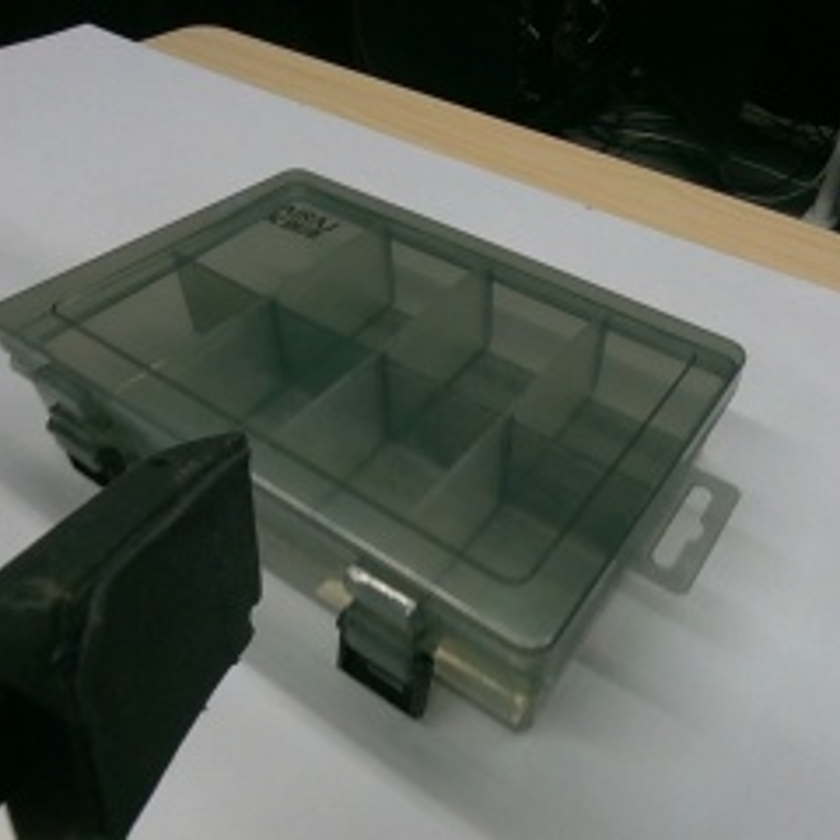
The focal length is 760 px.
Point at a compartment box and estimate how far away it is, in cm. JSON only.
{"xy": [474, 407], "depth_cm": 23.0}
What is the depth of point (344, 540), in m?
0.18
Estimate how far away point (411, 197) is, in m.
0.39
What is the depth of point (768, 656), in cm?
22.0
